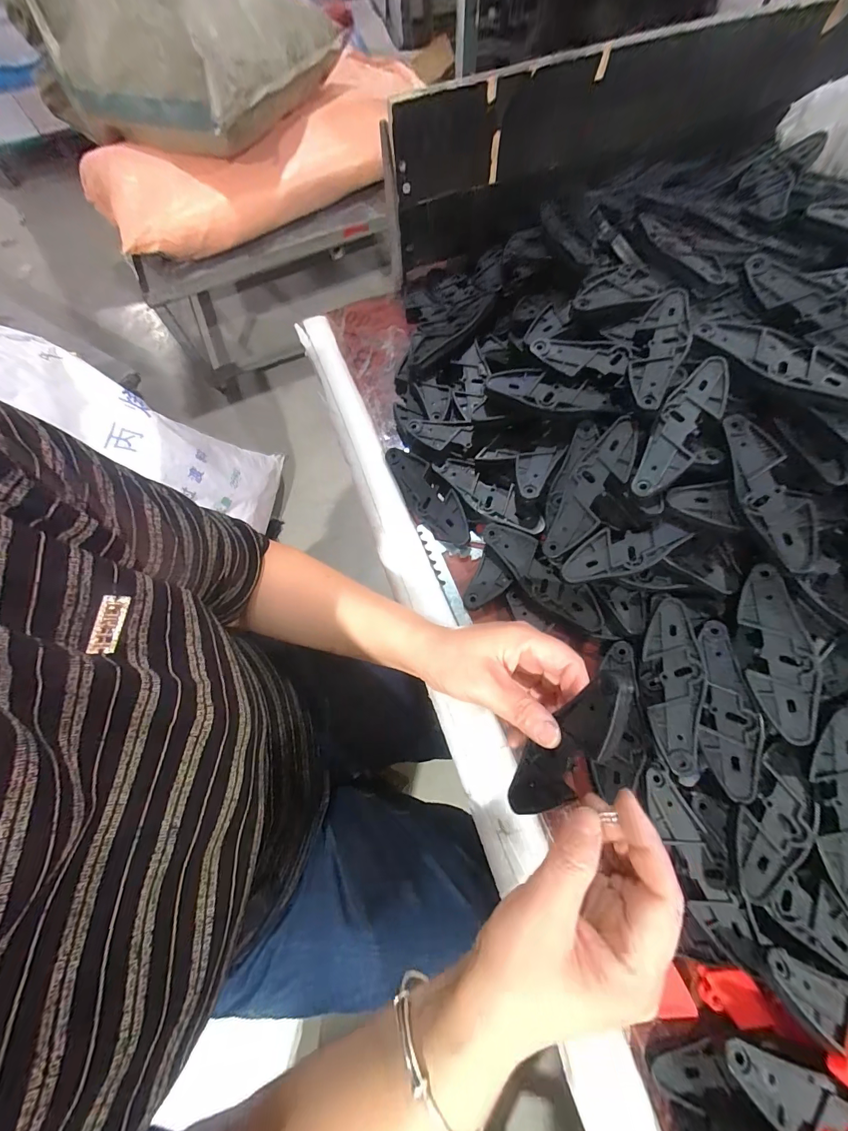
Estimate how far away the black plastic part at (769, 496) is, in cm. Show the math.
Opposite edges: (725, 417), (813, 566)
Actual size ≈ 12.8 cm
Size in the image = √((813 - 725)² + (566 - 417)²) = 173 px
Focal length ≈ 390 px
Distance from the camera = focal length · actual size / size in the image = 390 · 12.8 / 173 = 28.9 cm
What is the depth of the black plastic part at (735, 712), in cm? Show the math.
Opposite edges: (727, 629), (729, 799)
Actual size ≈ 13.0 cm
Size in the image = √((729 - 727)² + (799 - 629)²) = 170 px
Distance from the camera = focal length · actual size / size in the image = 390 · 13.0 / 170 = 29.8 cm
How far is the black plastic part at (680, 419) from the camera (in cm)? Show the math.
Opposite edges: (723, 358), (639, 498)
Actual size ≈ 12.8 cm
Size in the image = √((723 - 639)² + (498 - 358)²) = 163 px
Distance from the camera = focal length · actual size / size in the image = 390 · 12.8 / 163 = 30.6 cm
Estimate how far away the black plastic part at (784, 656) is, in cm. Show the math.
Opposite edges: (759, 565), (800, 746)
Actual size ≈ 13.7 cm
Size in the image = √((800 - 759)² + (746 - 565)²) = 186 px
Distance from the camera = focal length · actual size / size in the image = 390 · 13.7 / 186 = 28.7 cm
